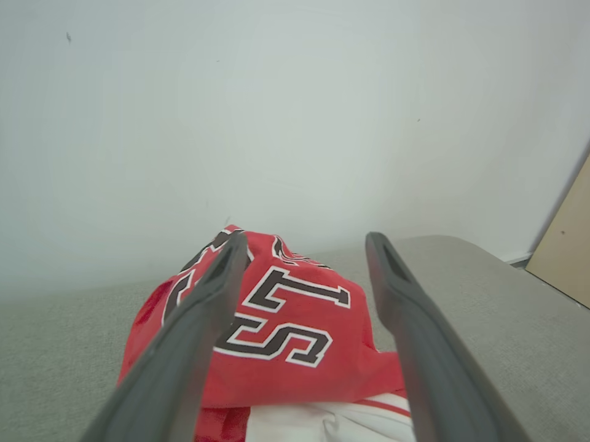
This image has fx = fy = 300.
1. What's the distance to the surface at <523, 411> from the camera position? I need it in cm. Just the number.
24.5
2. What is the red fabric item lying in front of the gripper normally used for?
Being worn as clothing
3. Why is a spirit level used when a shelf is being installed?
It shows whether the shelf is horizontal, by means of a bubble in a liquid-filled tube.
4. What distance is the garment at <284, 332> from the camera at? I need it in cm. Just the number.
17.4
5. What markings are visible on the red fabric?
The red fabric bears large dark characters outlined in white.
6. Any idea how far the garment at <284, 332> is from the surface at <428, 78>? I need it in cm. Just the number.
58.7
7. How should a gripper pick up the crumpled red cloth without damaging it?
It should pinch a raised fold gently and lift slowly, so that the cloth does not snag or tear.
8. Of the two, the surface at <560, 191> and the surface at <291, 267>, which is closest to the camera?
surface at <291, 267>
